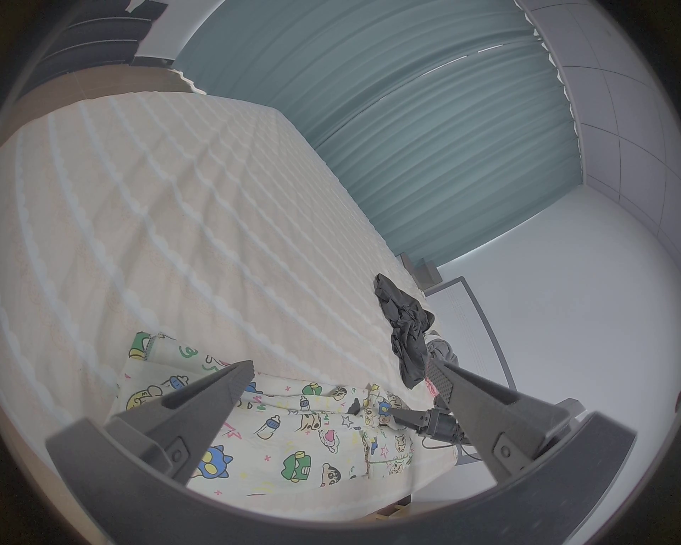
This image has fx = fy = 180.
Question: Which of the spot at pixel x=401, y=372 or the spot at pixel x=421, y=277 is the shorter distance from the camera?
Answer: spot at pixel x=401, y=372

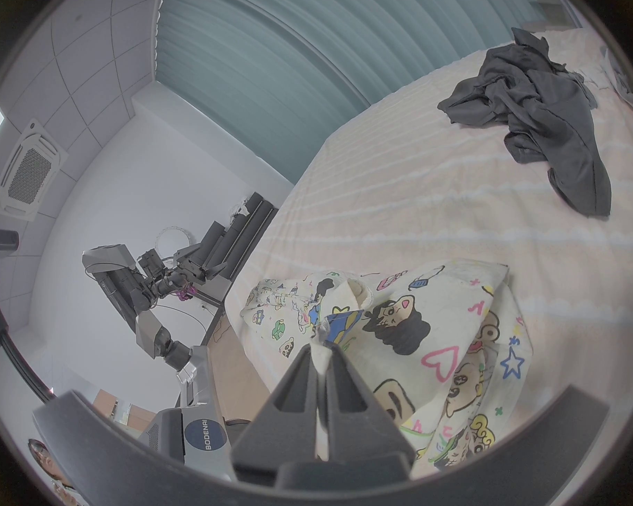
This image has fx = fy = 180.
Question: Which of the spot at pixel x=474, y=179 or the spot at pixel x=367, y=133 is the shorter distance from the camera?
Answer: spot at pixel x=474, y=179

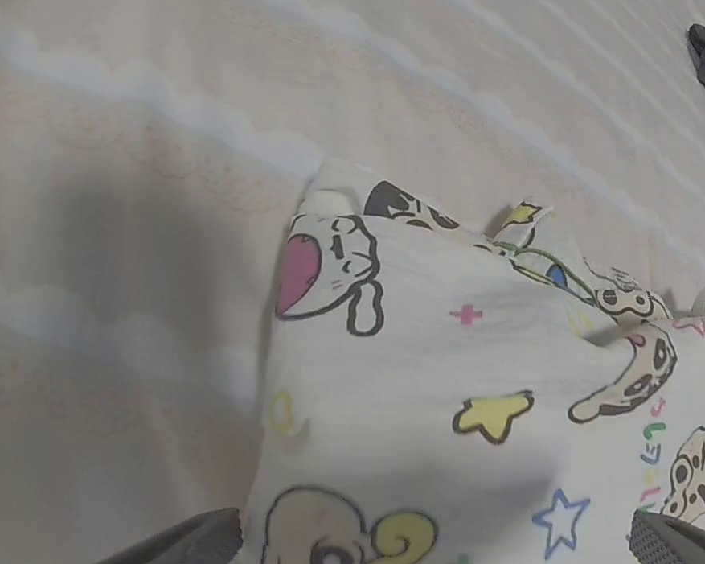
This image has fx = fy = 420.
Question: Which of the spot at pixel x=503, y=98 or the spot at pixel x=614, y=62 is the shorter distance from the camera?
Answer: spot at pixel x=503, y=98

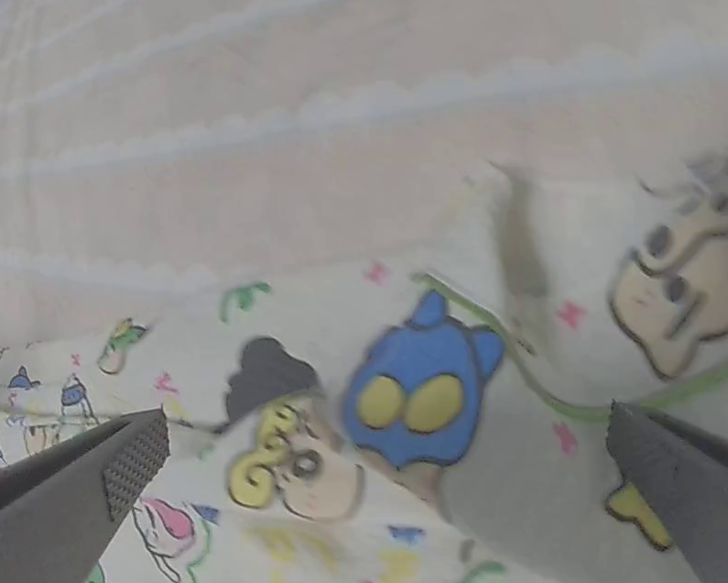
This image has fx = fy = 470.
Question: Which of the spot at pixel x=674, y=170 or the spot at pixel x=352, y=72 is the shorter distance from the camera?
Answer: spot at pixel x=674, y=170

